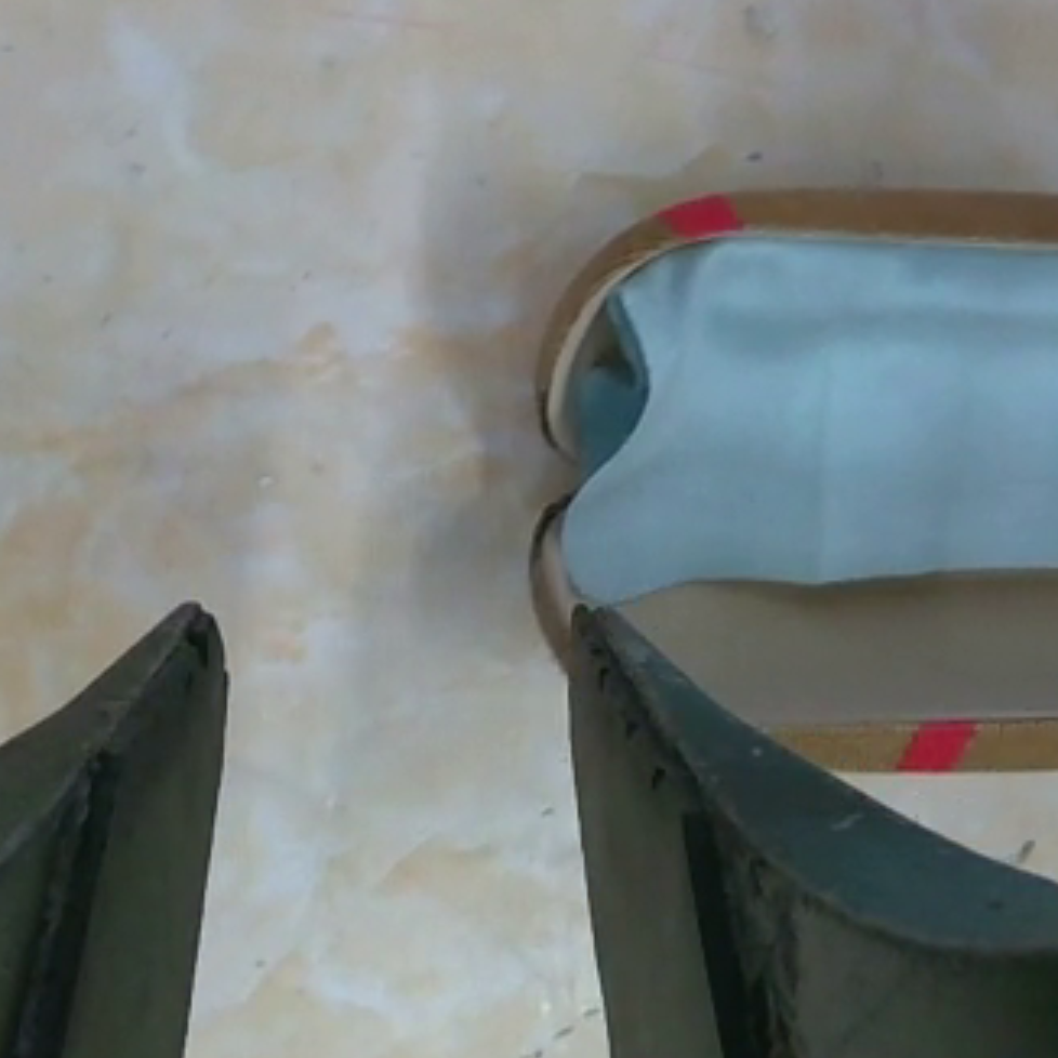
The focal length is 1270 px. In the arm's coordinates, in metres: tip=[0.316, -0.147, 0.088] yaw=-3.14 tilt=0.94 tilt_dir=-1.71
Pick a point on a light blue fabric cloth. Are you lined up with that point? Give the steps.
Light blue fabric cloth: pixel (838, 410)
Going straight down, the gripper lands at: (323, 613)
Gap right in the picture ≈ 0.088 m
Gap up in the picture ≈ 0.035 m
Picture right, in the arm's axes = (cos(yaw), sin(yaw)) = (cos(-3.14), sin(-3.14)) = (-1.000, -0.002)
Picture up, in the arm's axes = (-sin(yaw), cos(yaw)) = (0.002, -1.000)
Move = gap right · picture right + gap up · picture up = 0.088 · (-1.000, -0.002) + 0.035 · (0.002, -1.000) = (-0.088, -0.035) m
Goal = tip + move = (0.316, -0.147) + (-0.088, -0.035) = (0.228, -0.182) m
Distance to move = √((-0.088)² + (-0.035)²) = 0.095 m
Lined up (within 0.02 m)? 0.095 ≥ 0.02, so no
